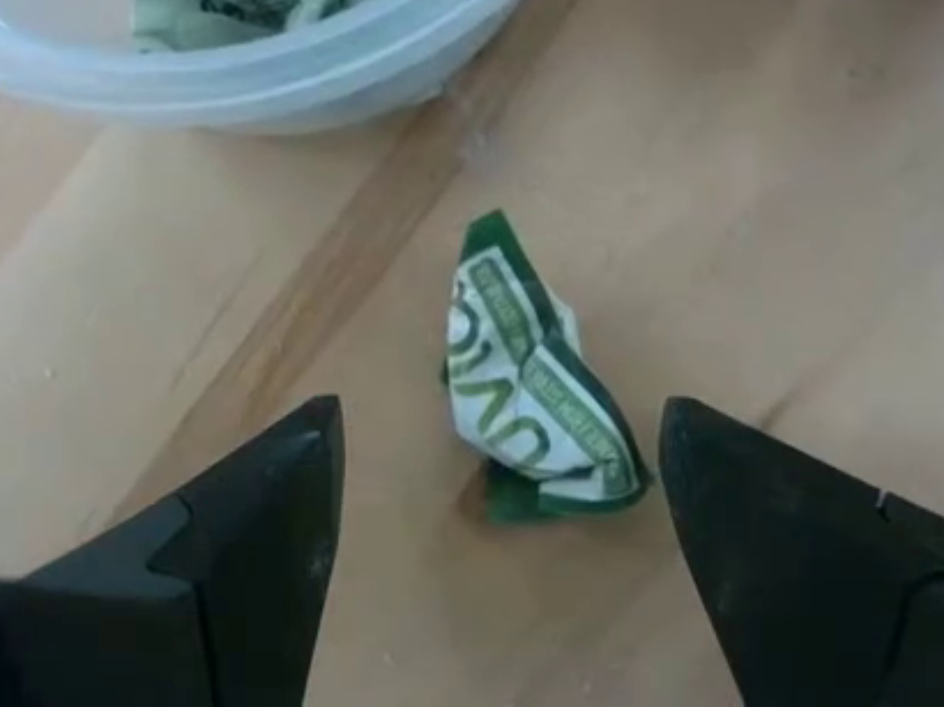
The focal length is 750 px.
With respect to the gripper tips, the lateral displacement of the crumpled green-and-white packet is 6 mm to the right.
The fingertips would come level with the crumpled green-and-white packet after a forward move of 10 mm.
